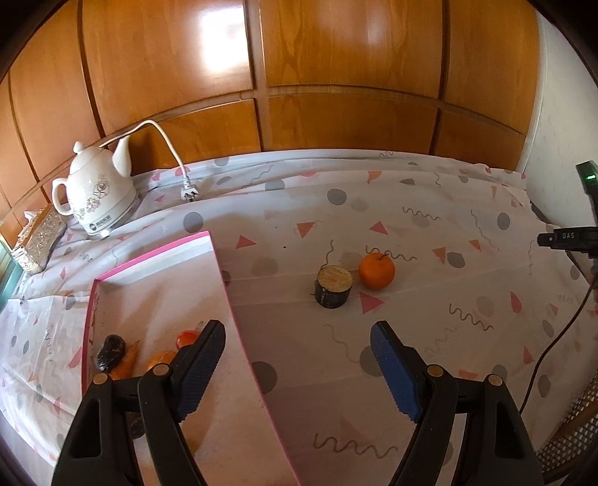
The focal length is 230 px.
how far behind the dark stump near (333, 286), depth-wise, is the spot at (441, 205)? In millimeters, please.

113 mm

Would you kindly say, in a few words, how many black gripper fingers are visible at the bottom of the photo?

Two gripper fingers

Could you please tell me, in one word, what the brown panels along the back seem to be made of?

Wood

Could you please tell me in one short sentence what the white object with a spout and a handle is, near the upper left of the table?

It is a white kettle with a floral pattern.

